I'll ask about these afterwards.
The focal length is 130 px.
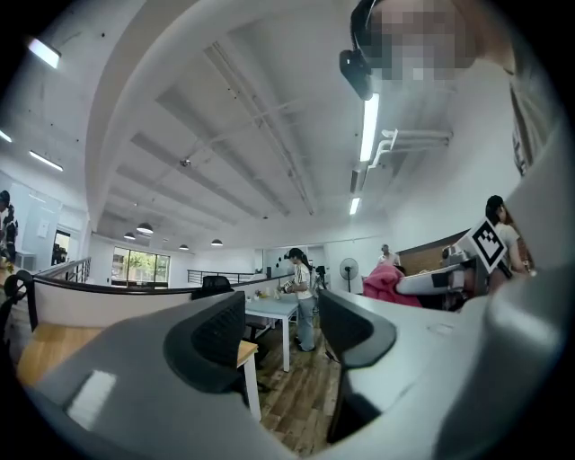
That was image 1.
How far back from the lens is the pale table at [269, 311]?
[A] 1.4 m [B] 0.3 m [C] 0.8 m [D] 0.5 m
[A]
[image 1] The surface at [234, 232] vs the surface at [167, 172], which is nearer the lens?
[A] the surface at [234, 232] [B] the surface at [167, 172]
[B]
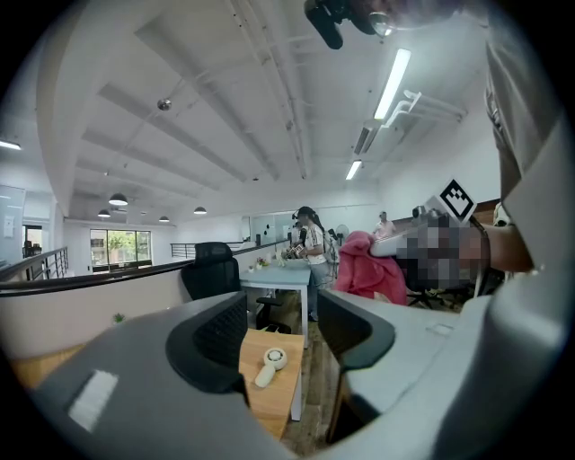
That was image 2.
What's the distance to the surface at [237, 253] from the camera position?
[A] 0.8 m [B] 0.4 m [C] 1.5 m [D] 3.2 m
[C]
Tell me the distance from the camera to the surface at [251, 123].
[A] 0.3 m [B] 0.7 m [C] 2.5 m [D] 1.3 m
[C]
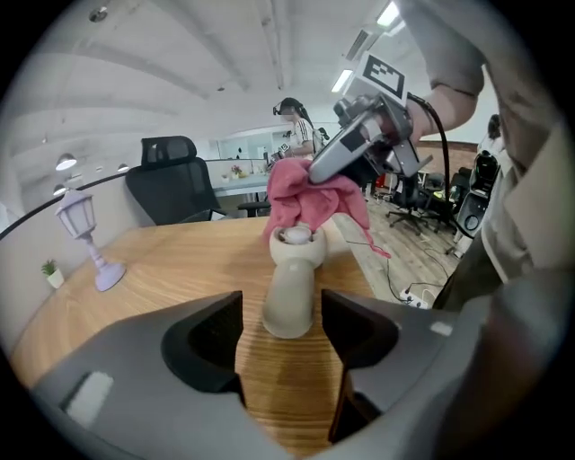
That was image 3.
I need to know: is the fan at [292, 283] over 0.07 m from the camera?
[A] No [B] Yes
[B]
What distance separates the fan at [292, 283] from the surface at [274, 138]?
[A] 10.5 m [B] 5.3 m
[B]
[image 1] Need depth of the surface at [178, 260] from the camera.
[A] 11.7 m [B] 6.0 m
[B]
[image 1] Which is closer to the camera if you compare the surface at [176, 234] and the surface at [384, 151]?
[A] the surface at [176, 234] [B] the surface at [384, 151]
[B]
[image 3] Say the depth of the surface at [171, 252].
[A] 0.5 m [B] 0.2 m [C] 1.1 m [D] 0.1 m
[B]
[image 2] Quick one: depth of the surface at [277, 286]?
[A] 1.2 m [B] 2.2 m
[A]
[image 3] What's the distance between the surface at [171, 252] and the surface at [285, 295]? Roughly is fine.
0.3 m
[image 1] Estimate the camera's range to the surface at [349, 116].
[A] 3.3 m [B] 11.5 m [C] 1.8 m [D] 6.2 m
[C]
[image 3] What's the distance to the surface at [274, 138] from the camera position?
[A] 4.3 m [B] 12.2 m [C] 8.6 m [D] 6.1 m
[A]
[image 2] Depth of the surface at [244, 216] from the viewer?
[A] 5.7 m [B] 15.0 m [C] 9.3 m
[A]
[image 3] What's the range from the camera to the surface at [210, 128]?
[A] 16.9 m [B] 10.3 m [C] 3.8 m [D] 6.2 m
[C]
